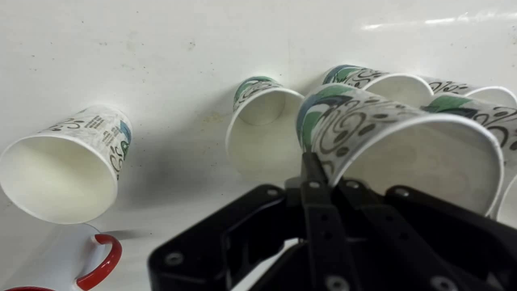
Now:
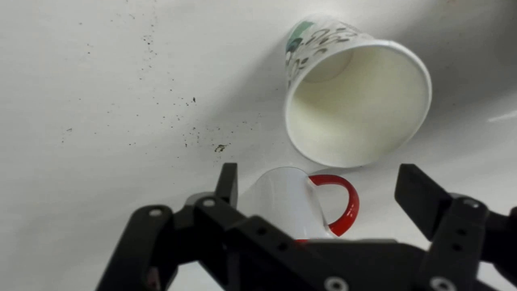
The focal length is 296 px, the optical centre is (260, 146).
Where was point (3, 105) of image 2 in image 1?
out of view
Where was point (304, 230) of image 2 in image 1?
[44, 280]
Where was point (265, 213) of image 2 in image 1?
[28, 261]
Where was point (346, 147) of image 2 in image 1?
[66, 208]
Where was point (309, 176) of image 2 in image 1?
[95, 234]
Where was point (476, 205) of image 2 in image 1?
on the gripper
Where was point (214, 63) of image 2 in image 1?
[11, 122]
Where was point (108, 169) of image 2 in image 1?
out of view
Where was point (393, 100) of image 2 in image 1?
[103, 179]
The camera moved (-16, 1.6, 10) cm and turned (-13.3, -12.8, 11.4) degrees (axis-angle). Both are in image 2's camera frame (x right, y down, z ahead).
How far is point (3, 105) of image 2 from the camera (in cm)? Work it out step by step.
Same point in image 1: out of view, so can't triangulate
Estimated depth: about 27.9 cm
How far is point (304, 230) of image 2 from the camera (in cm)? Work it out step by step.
Same point in image 1: (44, 280)
Lens distortion: small
With the camera's turn undone = (44, 280) rotated by (13.3, 12.8, -11.4) degrees = (162, 220)
Disparity in x = 162 - 304 = -142 px
Pixels from centre = 162 - 260 = -98 px
Depth = (focal length * move right - pixels from centre * move ahead) / disparity = (296 * (-16) - (-98) * 10) / (-142) = (-4736 - (-980)) / (-142) = -3756 / (-142) = 26.5 cm
